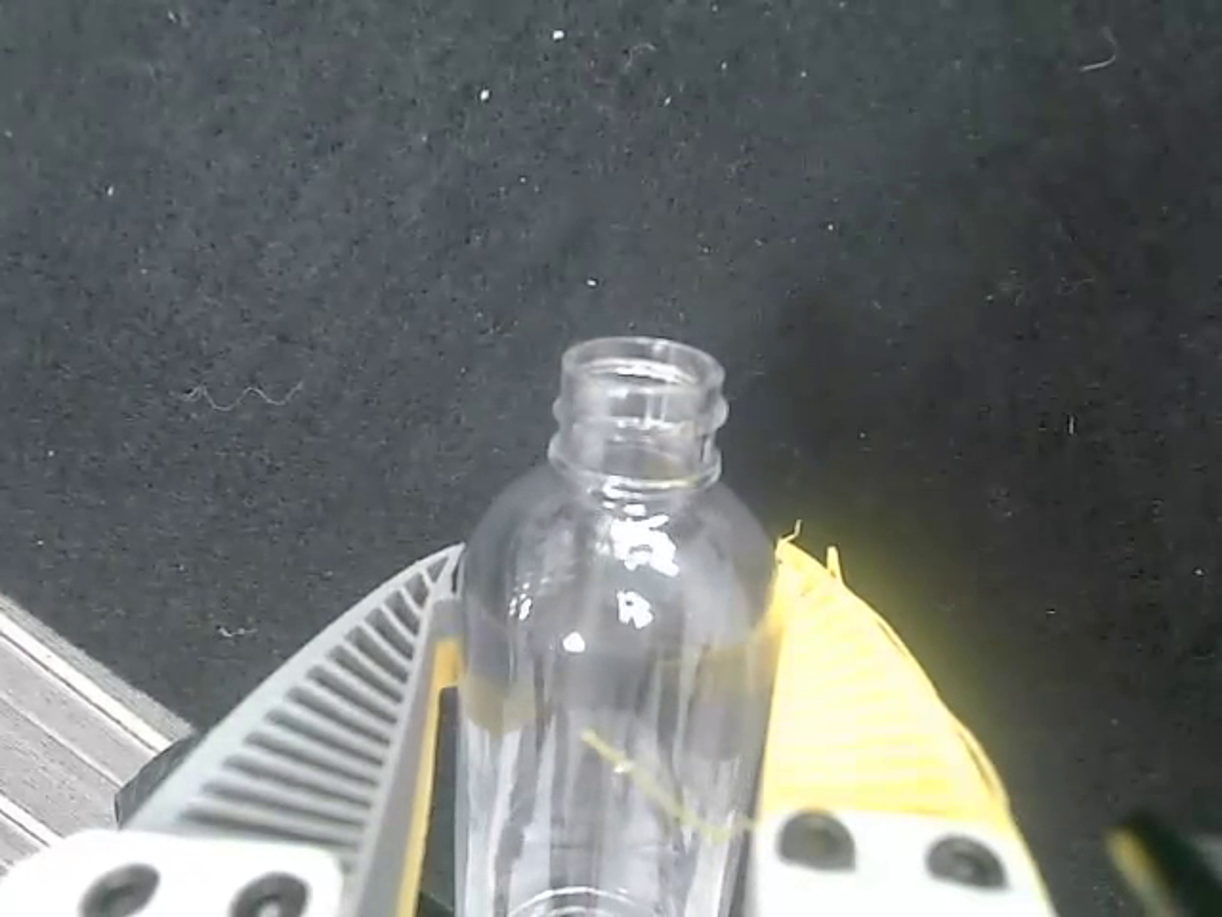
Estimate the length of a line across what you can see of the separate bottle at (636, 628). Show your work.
True size ≈ 4.0 cm
Opposite edges: (462, 626), (769, 630)
Apparent size = √((769 − 462)² + (630 − 626)²) = 307 px
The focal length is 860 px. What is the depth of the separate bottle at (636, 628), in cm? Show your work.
Depth = focal length × true size / apparent size = 860 × 4.0 / 307 = 11.2 cm
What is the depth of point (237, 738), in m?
0.089
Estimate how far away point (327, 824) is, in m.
0.082
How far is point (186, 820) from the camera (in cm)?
7.9
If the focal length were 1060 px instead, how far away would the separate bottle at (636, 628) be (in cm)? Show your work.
Depth = focal length × true size / apparent size = 1060 × 4.0 / 307 = 13.8 cm
